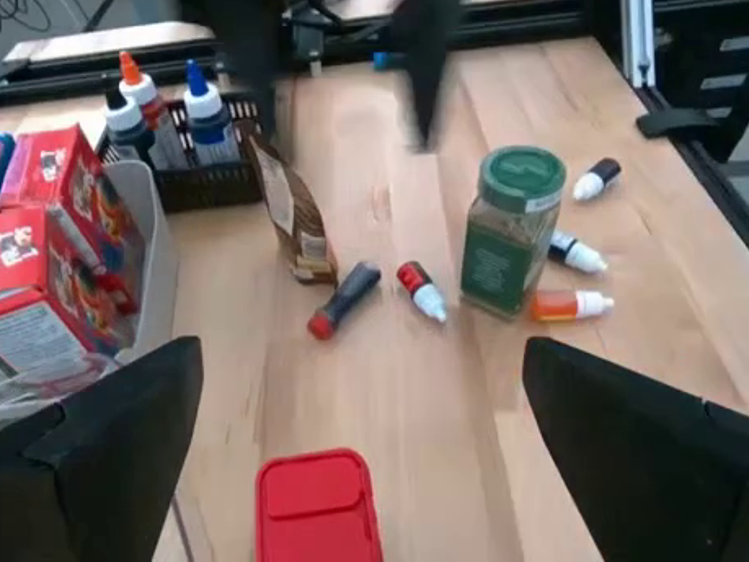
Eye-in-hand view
The tin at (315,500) within 9 cm of the fingers' ends? (yes/no)
=> no
